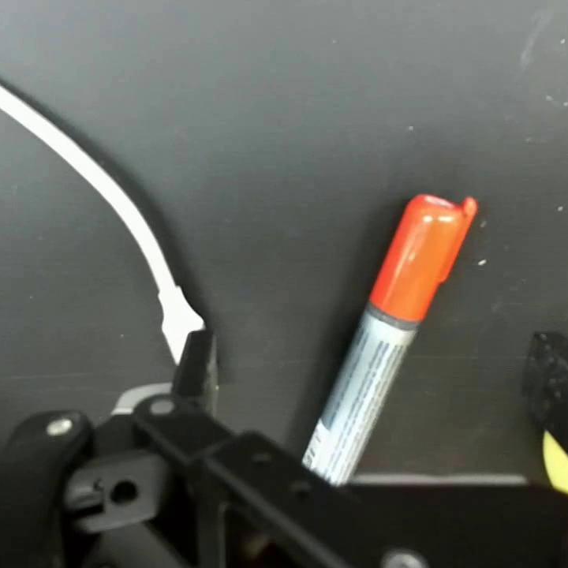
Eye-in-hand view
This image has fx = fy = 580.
**Question:** Let me know the depth of the red cap. [millimeters] A rough figure will do. Don't use digits.
**Answer:** one hundred sixty-nine millimetres

**Question:** Give an estimate of the overall length of the red cap. [millimeters] A rough figure will do. Don't use digits.
**Answer:** thirty-nine millimetres

**Question:** Teleop here, how wide is the red cap so I can set the jaws? [millimeters] A rough figure will do. Don't use digits.
**Answer:** twenty millimetres

